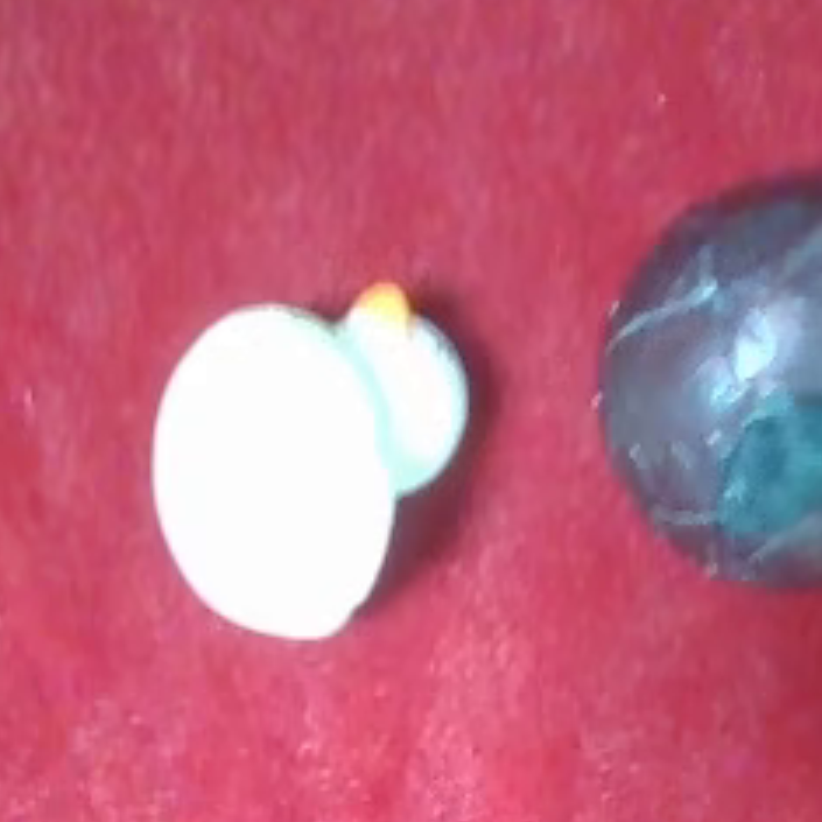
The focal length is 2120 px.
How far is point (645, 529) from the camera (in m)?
0.34
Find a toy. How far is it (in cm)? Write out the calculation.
Location: (806, 358)
Opposite edges: (808, 180), (808, 582)
Span in the image = 582 - 180 = 402 px
Physical span ~ 5.5 cm
Depth = focal length * physical span / span in the image = 2120 * 5.5 / 402 = 29.0 cm
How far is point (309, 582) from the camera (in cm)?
31.4
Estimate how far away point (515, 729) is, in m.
0.35
